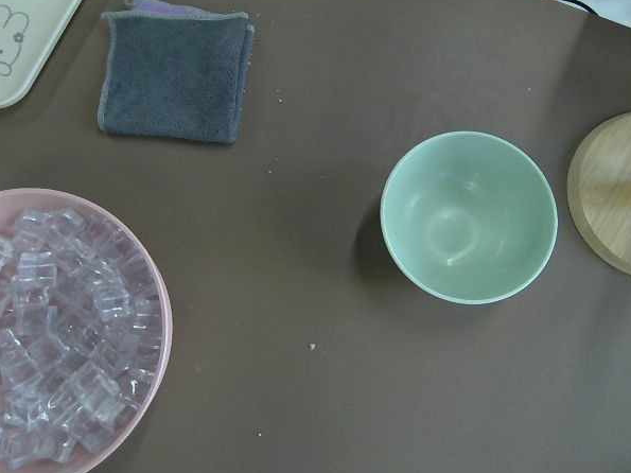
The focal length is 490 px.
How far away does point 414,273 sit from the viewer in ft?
1.247

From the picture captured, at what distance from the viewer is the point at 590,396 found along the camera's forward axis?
0.401 metres

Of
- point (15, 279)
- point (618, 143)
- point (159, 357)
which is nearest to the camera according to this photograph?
point (159, 357)

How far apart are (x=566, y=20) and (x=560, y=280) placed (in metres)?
0.246

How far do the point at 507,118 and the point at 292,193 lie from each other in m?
0.207

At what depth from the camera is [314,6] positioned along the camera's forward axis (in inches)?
18.28

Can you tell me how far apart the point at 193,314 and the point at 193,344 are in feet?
0.081

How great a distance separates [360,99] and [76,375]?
12.79 inches

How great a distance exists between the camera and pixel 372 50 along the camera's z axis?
456 millimetres

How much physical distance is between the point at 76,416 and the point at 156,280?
114mm

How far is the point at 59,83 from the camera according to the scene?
455 mm

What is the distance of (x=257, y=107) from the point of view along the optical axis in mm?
448

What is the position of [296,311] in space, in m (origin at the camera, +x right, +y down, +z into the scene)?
(-0.016, 0.064, 0.416)

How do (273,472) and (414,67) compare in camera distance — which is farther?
(414,67)

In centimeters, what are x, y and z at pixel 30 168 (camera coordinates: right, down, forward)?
(-25.5, -6.1, 44.2)

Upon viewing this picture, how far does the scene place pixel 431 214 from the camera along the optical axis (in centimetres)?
42.0

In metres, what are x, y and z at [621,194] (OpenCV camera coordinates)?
(0.263, -0.036, 0.418)

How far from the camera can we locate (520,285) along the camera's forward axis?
0.361 m

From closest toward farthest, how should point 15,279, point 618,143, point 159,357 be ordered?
point 159,357, point 15,279, point 618,143

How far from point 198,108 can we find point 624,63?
15.45 inches

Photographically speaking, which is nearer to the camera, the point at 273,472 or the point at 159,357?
the point at 159,357

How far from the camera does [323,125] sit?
17.49 inches

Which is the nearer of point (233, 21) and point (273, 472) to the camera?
point (273, 472)
